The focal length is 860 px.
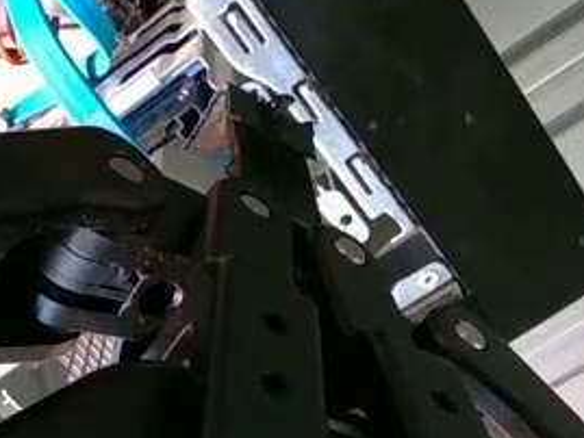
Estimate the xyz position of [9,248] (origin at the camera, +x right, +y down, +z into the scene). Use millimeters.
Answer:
(-36, 4, 106)

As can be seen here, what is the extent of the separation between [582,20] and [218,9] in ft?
0.750

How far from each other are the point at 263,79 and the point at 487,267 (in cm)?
7.2

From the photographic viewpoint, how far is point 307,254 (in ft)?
0.420

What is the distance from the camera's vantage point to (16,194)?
98 millimetres

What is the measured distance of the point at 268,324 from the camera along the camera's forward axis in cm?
9.5

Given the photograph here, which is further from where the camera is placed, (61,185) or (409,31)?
(409,31)

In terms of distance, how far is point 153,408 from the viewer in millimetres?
83

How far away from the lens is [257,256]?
0.354 ft

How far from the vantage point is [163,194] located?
0.119 meters

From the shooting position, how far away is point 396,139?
0.199m

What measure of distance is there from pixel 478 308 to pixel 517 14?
187 millimetres

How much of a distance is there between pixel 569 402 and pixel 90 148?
387mm

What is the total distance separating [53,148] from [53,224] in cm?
1.3

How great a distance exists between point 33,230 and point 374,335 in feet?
0.140

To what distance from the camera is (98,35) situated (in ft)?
0.809

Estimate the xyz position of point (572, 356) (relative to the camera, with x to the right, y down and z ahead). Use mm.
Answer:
(136, 68, 439)

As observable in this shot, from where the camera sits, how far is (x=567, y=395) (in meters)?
0.447

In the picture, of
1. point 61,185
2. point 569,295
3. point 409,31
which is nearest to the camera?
point 61,185

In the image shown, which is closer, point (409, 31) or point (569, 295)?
point (409, 31)

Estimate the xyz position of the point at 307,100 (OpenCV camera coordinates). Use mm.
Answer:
(3, -27, 199)

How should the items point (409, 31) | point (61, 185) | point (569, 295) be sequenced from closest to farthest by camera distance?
point (61, 185), point (409, 31), point (569, 295)
